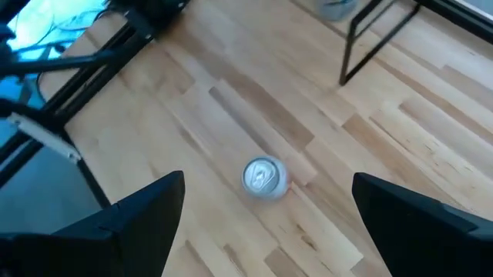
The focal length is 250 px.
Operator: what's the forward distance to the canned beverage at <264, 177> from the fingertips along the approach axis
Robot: 20.6cm
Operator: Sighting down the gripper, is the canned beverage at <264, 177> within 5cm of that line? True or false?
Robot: False
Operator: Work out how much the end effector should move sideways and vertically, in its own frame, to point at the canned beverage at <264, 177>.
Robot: Right by 0.7cm / down by 11.4cm
